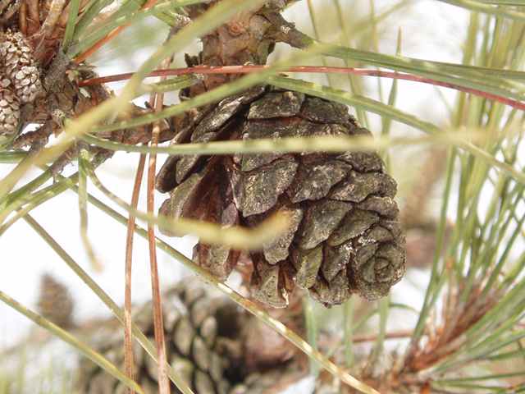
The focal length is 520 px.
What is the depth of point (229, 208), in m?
0.097
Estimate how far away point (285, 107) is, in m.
0.095
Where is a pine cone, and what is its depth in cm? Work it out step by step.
Location: (299, 188)
Edges: (194, 126), (400, 277)
Size in the image = sqrt((400 - 194)^2 + (277 - 126)^2) = 255 px
True size ≈ 4.6 cm
Distance from the camera = focal length * true size / size in the image = 520 * 4.6 / 255 = 9.4 cm
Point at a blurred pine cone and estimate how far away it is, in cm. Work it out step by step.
Location: (55, 302)
Edges: (44, 274), (66, 328)
Size in the image = sqrt((66 - 44)^2 + (328 - 274)^2) = 58 px
True size ≈ 2.0 cm
Distance from the camera = focal length * true size / size in the image = 520 * 2.0 / 58 = 17.9 cm
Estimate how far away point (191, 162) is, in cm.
9.6
